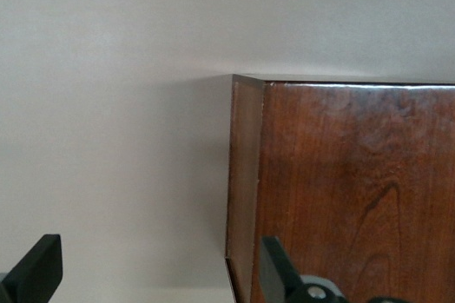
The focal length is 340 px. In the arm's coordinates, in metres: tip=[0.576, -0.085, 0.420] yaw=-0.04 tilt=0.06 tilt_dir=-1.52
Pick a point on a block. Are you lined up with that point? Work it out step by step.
Block: pixel (344, 163)
Going straight down, the gripper lands at: (174, 125)
Error right in the image ≈ 0.196 m
Error up in the image ≈ -0.017 m
Image right, in the arm's axes = (cos(yaw), sin(yaw)) = (cos(-0.04), sin(-0.04)) = (0.999, -0.040)
Image up, in the arm's axes = (-sin(yaw), cos(yaw)) = (0.040, 0.999)
Move = error right × image right + error up × image up = 0.196 × (0.999, -0.040) + (-0.017) × (0.040, 0.999) = (0.195, -0.025) m
Goal = tip + move = (0.576, -0.085) + (0.195, -0.025) = (0.771, -0.110) m
Length of the move = √(0.195² + (-0.025)²) = 0.197 m
Lined up (within 0.02 m)? 0.197 ≥ 0.02, so no
